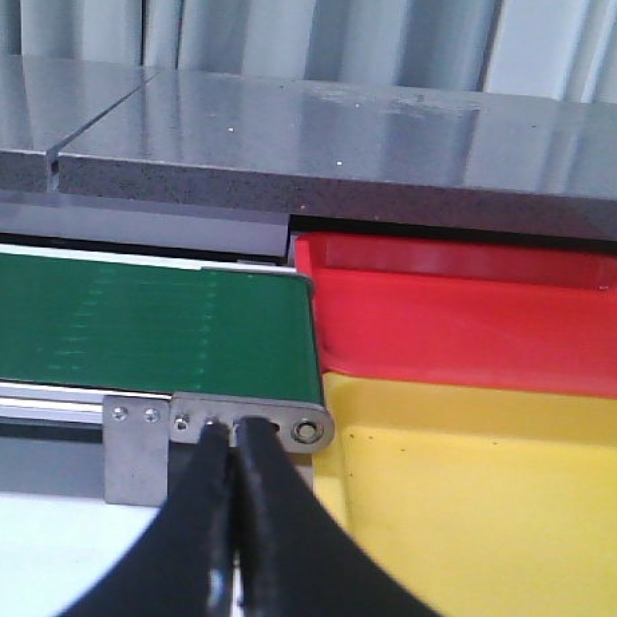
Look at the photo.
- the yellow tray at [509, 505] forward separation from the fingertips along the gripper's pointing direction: 0.20 metres
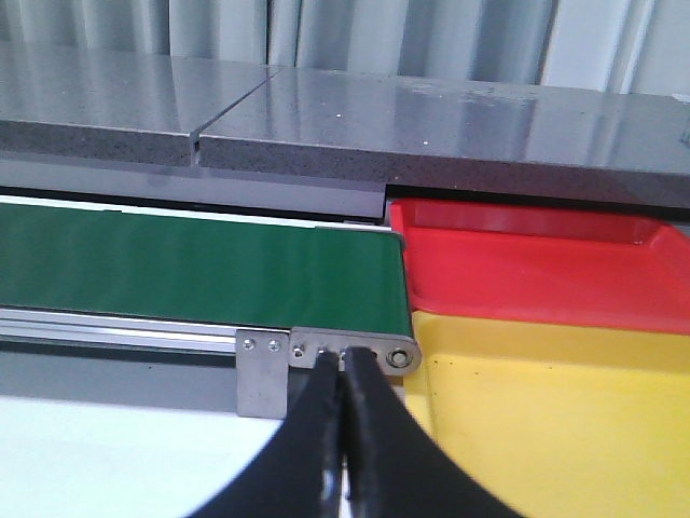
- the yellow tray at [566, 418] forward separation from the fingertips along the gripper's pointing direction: 0.20 metres
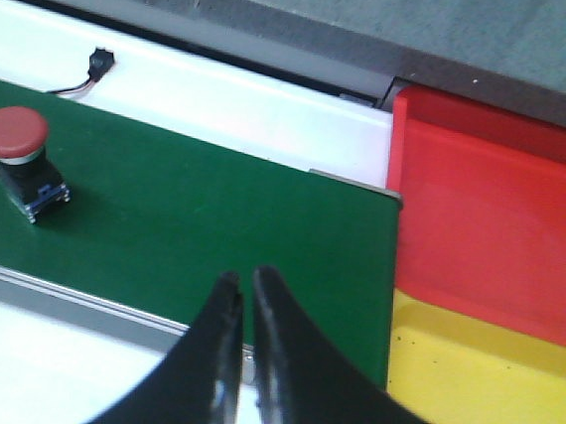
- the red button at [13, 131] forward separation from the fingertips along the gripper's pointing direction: 0.17 metres
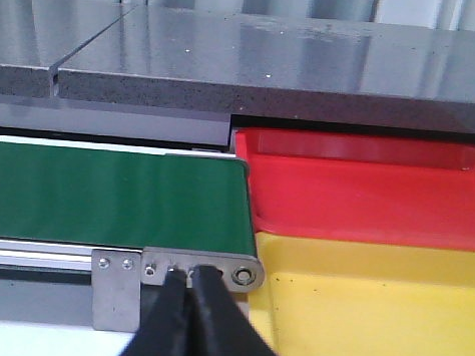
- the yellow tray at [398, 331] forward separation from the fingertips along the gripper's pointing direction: 0.20 metres
